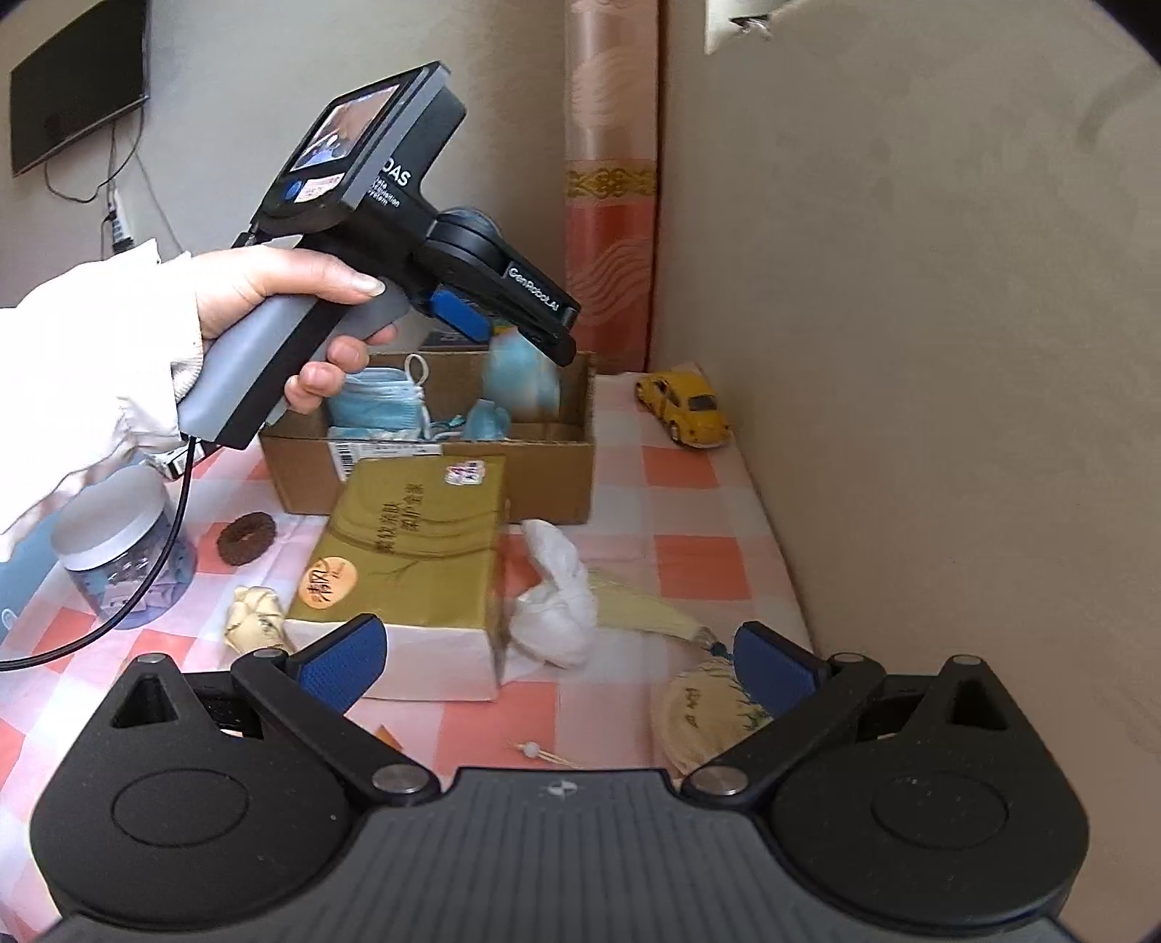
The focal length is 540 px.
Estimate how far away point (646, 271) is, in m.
0.865
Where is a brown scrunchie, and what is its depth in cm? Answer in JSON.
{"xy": [247, 537], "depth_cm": 32.4}
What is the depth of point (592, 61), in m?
0.630
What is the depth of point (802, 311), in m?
0.309
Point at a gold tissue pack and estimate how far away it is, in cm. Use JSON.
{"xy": [407, 559], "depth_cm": 24.4}
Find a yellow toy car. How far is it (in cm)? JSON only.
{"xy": [686, 407], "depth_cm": 43.1}
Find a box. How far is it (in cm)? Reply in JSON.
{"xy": [436, 472], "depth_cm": 30.0}
